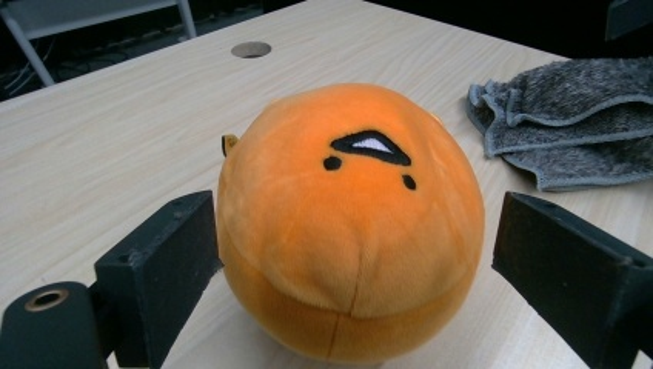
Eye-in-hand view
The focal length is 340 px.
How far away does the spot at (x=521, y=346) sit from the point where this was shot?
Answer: Roughly 0.171 meters.
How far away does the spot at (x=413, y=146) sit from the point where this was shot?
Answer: Roughly 0.115 meters.
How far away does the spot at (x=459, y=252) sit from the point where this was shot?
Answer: Roughly 0.112 meters.
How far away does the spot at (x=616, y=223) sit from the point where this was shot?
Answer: Roughly 0.226 meters.
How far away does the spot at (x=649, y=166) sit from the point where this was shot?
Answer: Roughly 0.237 meters.
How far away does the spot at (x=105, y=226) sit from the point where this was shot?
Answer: Roughly 0.224 meters.
